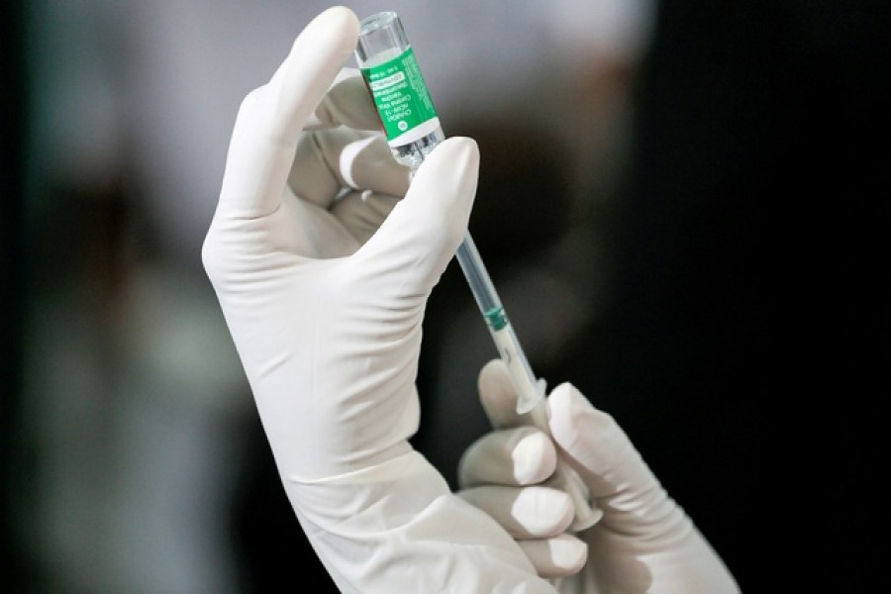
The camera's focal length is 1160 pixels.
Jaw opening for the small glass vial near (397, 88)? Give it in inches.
Roughly 0.6 in.

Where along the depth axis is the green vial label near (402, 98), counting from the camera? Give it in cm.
Roughly 35.4 cm.

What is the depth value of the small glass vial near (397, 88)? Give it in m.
Roughly 0.353 m.

